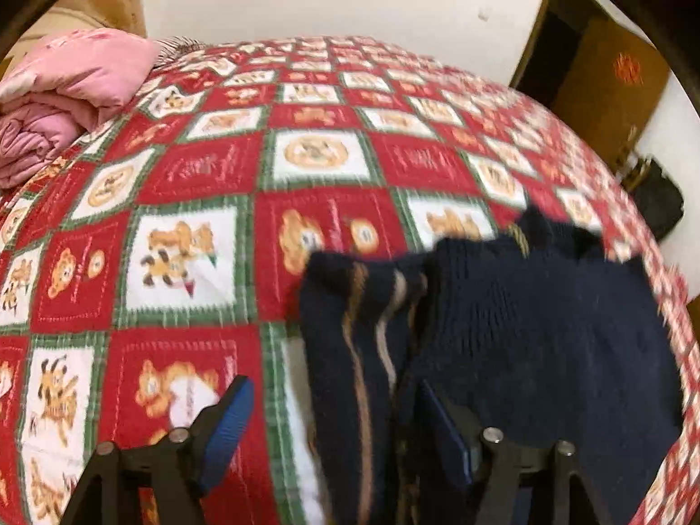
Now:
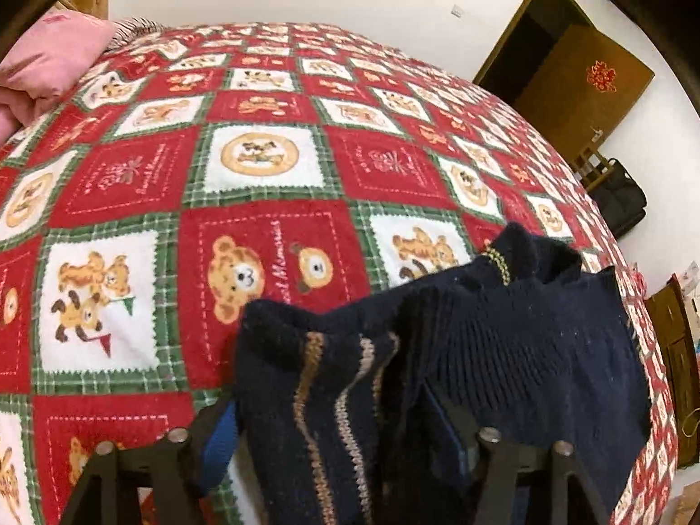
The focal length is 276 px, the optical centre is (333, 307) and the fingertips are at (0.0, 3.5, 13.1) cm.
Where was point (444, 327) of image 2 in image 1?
[465, 273]
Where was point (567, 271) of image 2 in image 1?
[589, 253]
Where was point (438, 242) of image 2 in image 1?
[465, 219]
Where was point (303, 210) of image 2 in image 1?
[353, 193]
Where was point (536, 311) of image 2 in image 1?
[553, 275]
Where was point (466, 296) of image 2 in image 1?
[485, 251]
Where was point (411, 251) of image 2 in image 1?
[442, 225]
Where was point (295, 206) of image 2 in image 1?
[347, 191]
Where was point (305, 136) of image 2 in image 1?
[352, 139]
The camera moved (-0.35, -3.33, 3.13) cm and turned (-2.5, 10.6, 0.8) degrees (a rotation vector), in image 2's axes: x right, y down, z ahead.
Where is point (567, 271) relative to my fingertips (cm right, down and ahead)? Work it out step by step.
Same point in image 1: (589, 253)
Lens distortion: too large to triangulate
Estimated depth: about 19.4 cm
Right of the camera: about 22.8 cm
Down from the camera: about -3.5 cm
From the fingertips = (right, down, depth) - fingertips = (22.8, -3.5, 19.4) - (0.0, 3.5, 13.1) = (22.8, -7.0, 6.3) cm
Between the fingers? no
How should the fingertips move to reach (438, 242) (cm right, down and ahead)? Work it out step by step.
Same point in image 1: (465, 219)
Lens distortion: too large to triangulate
Estimated depth: about 17.1 cm
Right of the camera: about 7.0 cm
Down from the camera: about -4.4 cm
From the fingertips = (right, down, depth) - fingertips = (7.0, -4.4, 17.1) - (0.0, 3.5, 13.1) = (7.0, -7.9, 4.0) cm
Between the fingers? no
